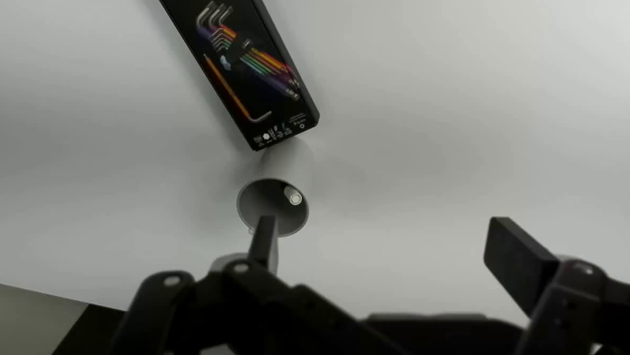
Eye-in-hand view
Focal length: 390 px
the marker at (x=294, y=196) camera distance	43.4cm
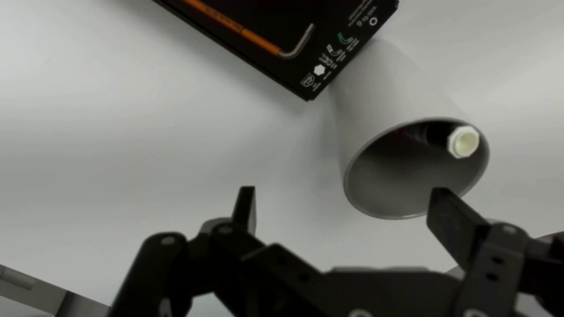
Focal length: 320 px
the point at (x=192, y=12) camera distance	21.5cm
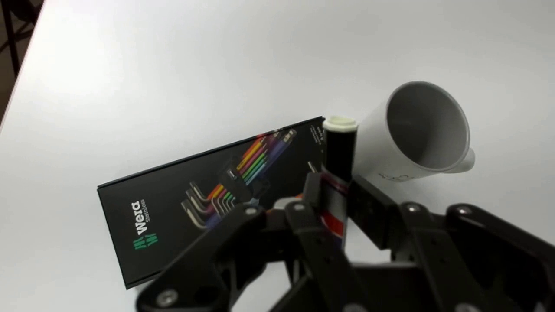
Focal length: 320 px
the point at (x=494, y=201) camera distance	42.2cm
